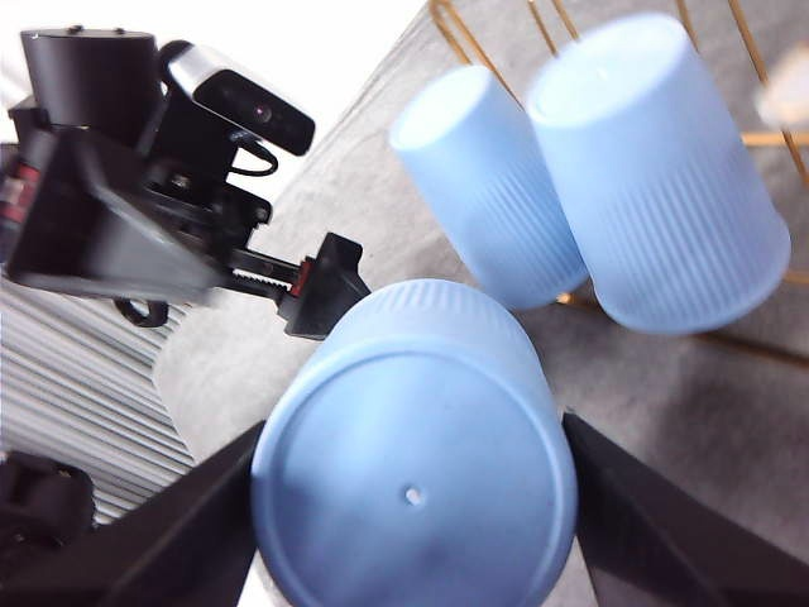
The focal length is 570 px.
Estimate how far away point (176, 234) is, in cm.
23.9
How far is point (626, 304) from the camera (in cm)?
23.4
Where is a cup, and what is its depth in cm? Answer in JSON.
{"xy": [680, 234], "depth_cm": 20.3}
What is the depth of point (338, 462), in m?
0.103
